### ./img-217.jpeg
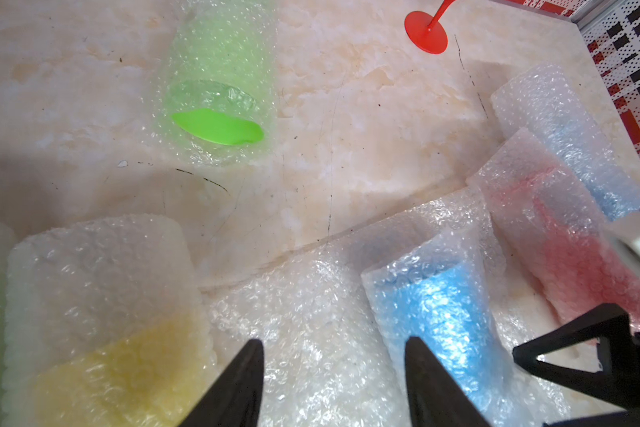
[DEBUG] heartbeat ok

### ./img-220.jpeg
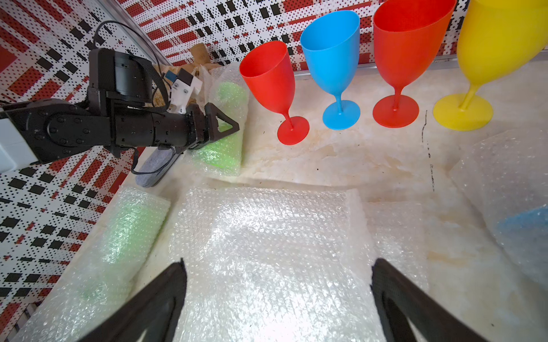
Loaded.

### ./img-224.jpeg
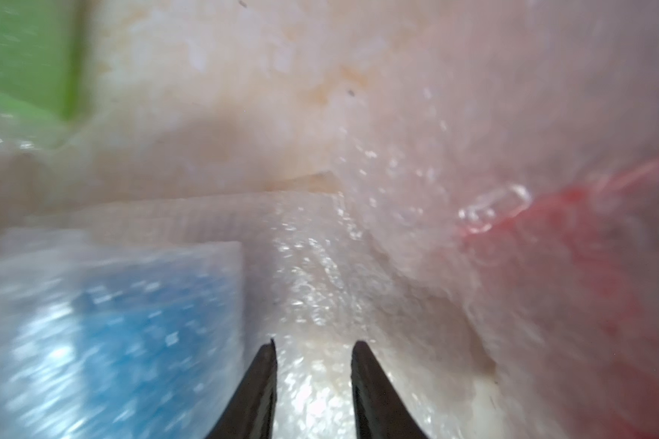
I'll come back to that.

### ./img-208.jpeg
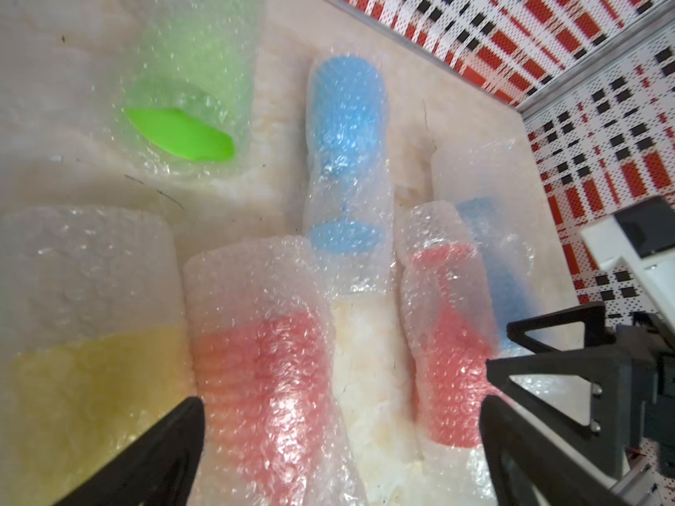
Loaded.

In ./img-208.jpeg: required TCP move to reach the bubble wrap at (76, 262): Left 12 centimeters; up 3 centimeters; forward 5 centimeters
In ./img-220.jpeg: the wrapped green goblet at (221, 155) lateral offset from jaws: Left 11 centimeters
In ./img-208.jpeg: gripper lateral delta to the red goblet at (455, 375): Right 10 centimeters
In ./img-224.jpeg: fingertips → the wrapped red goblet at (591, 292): 12 centimeters
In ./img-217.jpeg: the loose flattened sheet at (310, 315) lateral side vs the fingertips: Left
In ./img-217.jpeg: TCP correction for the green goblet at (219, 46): Left 8 centimeters; up 9 centimeters
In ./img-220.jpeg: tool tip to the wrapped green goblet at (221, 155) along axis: 30 centimeters
